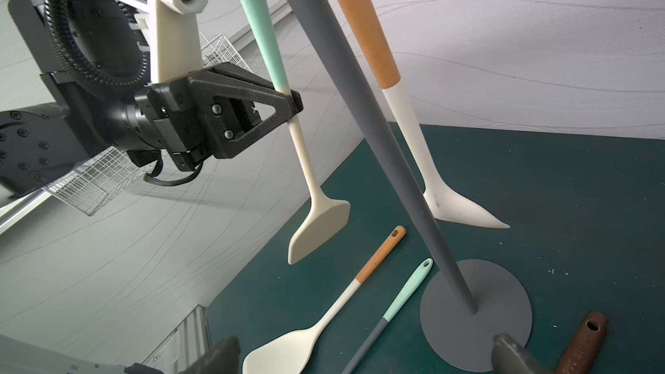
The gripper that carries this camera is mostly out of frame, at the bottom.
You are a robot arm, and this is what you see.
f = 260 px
### Teleop check: in the wrist view, should I jog up or down to line up with the kitchen utensil rack located at (363, 118), and how far, in centimetres?
Up by 5.8 centimeters

### Robot, how far forward along the tool axis is the kitchen utensil rack located at (363, 118) from your fingertips, in centimetres?
11.6 centimeters

